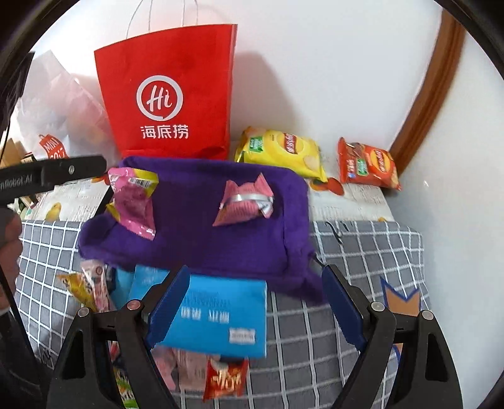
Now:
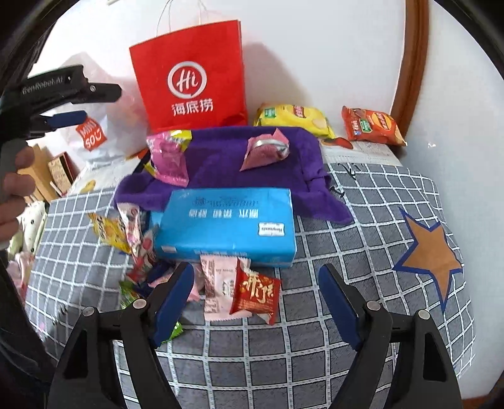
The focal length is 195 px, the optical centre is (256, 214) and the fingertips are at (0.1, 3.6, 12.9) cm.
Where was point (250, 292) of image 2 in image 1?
[220, 384]
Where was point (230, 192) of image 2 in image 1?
[200, 285]
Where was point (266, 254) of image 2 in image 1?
[236, 355]
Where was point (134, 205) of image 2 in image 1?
[98, 262]
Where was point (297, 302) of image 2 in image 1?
[262, 381]
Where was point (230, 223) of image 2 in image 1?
[199, 325]
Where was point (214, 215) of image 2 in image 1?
[182, 314]
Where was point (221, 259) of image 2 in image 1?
[192, 352]
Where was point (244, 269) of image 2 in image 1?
[214, 366]
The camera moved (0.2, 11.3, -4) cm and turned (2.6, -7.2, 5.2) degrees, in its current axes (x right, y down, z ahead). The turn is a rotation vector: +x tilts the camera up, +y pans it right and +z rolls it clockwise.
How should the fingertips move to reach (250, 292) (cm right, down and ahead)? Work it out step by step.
Match in image 1: (220, 384)
Lens distortion: too large to triangulate
Depth by eye ≈ 17.5 cm
Right of the camera ≈ -0.6 cm
Down from the camera ≈ 7.5 cm
From the fingertips = (right, down, depth) - fingertips = (-0.6, 7.5, 17.5) - (0.1, 3.6, 12.9) = (-0.7, 3.9, 4.6) cm
Between the fingers? no
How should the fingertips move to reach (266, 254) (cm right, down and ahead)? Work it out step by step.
Match in image 1: (236, 355)
Lens distortion: too large to triangulate
Depth by eye ≈ 19.3 cm
Right of the camera ≈ 1.1 cm
Down from the camera ≈ 4.1 cm
From the fingertips = (right, down, depth) - fingertips = (1.1, 4.1, 19.3) - (0.1, 3.6, 12.9) = (1.0, 0.5, 6.4) cm
Between the fingers? no
